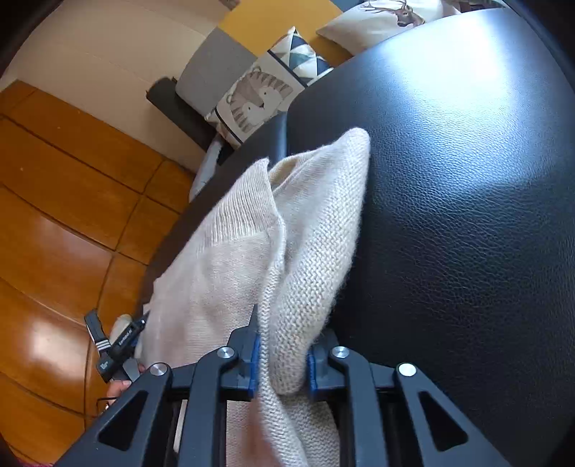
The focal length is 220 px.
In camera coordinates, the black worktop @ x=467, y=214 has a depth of 3.5 inches.
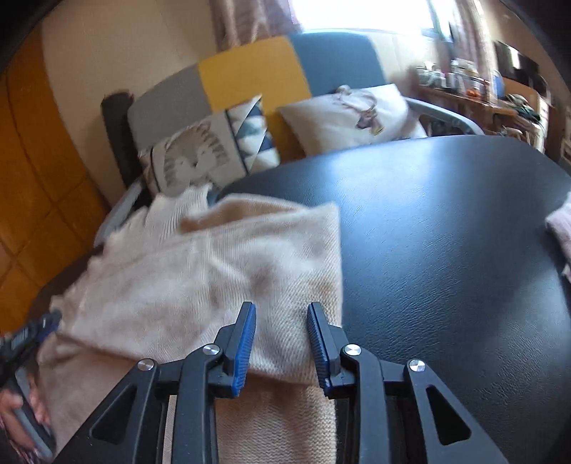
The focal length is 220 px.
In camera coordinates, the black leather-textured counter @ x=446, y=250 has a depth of 6.5 inches.
